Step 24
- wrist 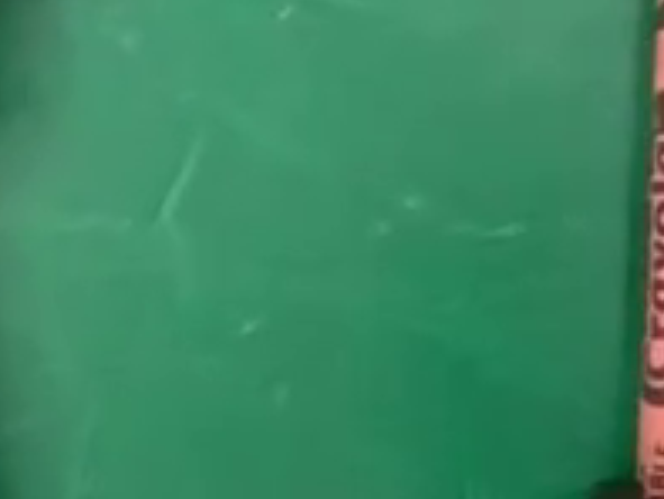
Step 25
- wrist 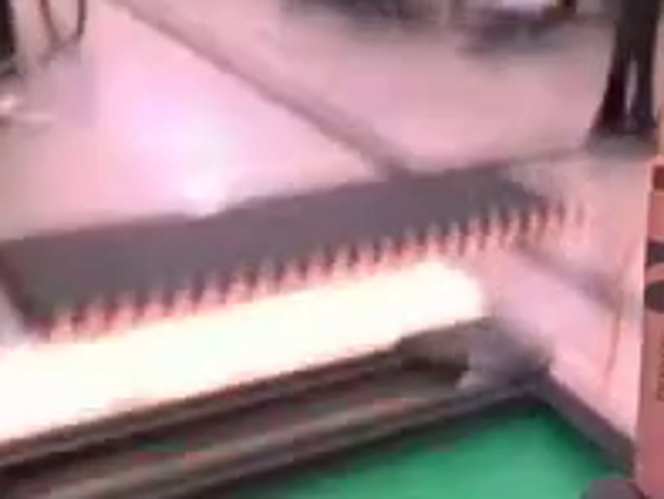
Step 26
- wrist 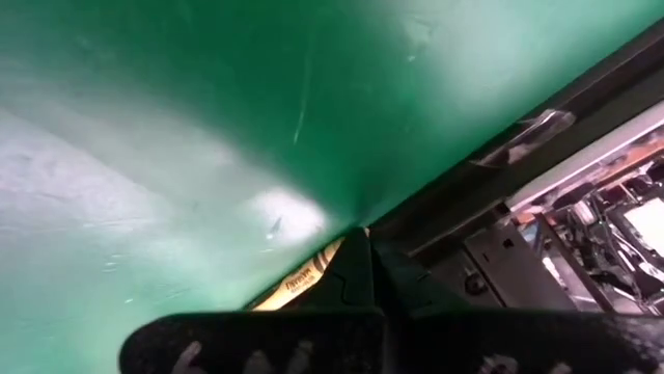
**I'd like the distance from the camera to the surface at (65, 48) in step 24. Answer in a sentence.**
The estimated depth of the surface at (65, 48) in step 24 from the camera is 10.0 cm.

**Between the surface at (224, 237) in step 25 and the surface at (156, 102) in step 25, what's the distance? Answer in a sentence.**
A straight line from the surface at (224, 237) in step 25 to the surface at (156, 102) in step 25 would be 102.1 cm long.

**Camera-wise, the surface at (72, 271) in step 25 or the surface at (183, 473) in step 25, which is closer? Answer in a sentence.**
Of the surface at (72, 271) in step 25 and the surface at (183, 473) in step 25, the lower depth value goes to the surface at (183, 473) in step 25.

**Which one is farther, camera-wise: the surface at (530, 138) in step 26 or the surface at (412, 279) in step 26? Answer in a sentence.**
Of the pair the surface at (530, 138) in step 26 and the surface at (412, 279) in step 26, the one farther out is the surface at (530, 138) in step 26.

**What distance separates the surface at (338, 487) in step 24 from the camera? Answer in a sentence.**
From the look of it, the surface at (338, 487) in step 24 is 9.9 cm from the camera.

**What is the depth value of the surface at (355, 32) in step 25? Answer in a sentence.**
Along the camera's viewing axis, the surface at (355, 32) in step 25 is 437.0 cm out.

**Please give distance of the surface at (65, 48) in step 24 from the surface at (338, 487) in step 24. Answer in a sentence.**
The Euclidean distance from the surface at (65, 48) in step 24 to the surface at (338, 487) in step 24 measures 4.4 cm.

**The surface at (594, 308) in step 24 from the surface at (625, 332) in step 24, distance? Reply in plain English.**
Straight-line distance, the surface at (594, 308) in step 24 to the surface at (625, 332) in step 24: 0.4 cm.

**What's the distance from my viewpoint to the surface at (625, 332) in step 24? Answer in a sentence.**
The surface at (625, 332) in step 24 appears at a camera distance of 9.5 cm.

